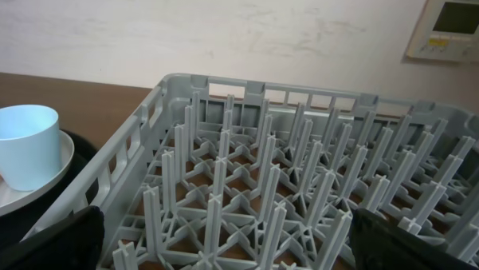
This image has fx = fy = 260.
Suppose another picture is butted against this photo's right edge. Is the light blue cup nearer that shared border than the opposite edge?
no
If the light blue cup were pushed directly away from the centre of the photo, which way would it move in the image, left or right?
left
